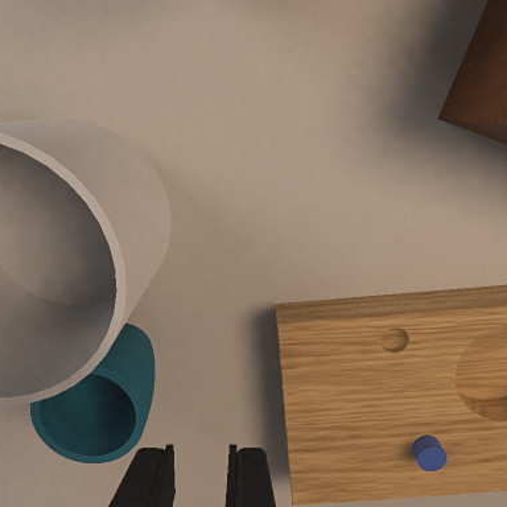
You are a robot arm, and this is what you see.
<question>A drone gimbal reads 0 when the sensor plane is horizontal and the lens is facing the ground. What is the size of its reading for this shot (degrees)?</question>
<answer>17°</answer>
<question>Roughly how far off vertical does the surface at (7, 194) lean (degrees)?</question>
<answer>90°</answer>
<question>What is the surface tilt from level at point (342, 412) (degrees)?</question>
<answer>0°</answer>
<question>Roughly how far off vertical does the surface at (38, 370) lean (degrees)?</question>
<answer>0°</answer>
